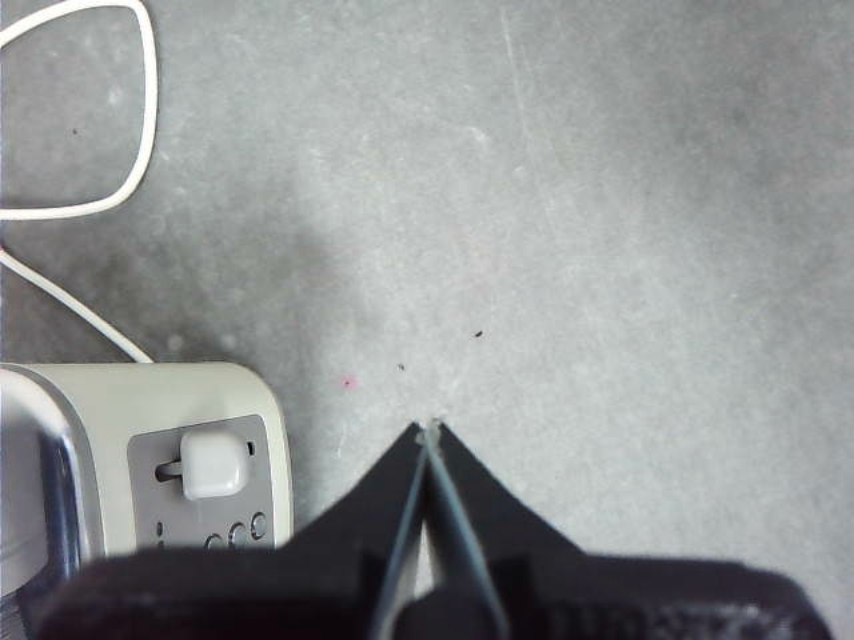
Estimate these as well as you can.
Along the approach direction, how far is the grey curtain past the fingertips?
I can't find the grey curtain in this picture.
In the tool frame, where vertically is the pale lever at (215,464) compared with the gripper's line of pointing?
8 cm down
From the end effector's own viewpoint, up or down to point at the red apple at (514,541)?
No red apple in view, so I can't say.
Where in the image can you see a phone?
No phone in view, so I can't say.
